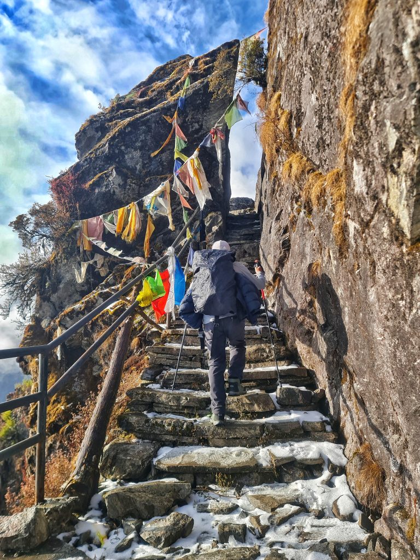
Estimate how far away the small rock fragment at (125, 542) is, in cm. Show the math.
Edge pixels: (115, 552), (136, 533)
Actual size ~ 24.3 cm
Apparent size = sqrt((136 - 115)**2 + (552 - 533)**2) = 28 px
Focal length ~ 300 px
Depth = focal length * actual size / apparent size = 300 * 24.3 / 28 = 260.4 cm
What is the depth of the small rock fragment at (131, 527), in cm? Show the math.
Edge pixels: (122, 524), (142, 524)
Actual size ~ 18.5 cm
Apparent size = 142 - 122 = 20 px
Depth = focal length * actual size / apparent size = 300 * 18.5 / 20 = 277.5 cm
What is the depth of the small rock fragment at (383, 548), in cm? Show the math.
Edge pixels: (377, 534), (389, 559)
Actual size ~ 22.5 cm
Apparent size = sqrt((389 - 377)**2 + (559 - 534)**2) = 28 px
Depth = focal length * actual size / apparent size = 300 * 22.5 / 28 = 241.1 cm
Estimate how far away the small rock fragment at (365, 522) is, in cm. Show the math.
Edge pixels: (359, 516), (373, 531)
Actual size ~ 18.5 cm
Apparent size = sqrt((373 - 359)**2 + (531 - 516)**2) = 21 px
Depth = focal length * actual size / apparent size = 300 * 18.5 / 21 = 264.3 cm
